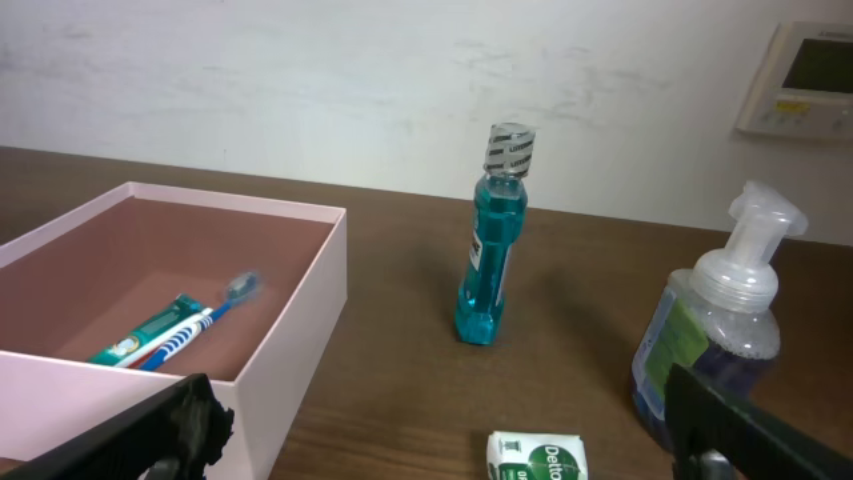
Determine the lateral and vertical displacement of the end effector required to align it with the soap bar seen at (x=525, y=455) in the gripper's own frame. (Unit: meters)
right: 0.057 meters and down: 0.140 meters
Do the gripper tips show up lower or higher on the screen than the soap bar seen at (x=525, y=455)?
higher
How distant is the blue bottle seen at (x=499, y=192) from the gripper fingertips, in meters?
0.222 meters
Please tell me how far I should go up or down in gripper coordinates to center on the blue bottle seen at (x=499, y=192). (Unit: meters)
down: 0.024 meters
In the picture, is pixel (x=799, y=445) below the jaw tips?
yes
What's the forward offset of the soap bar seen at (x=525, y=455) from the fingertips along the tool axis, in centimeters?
9.8 centimeters
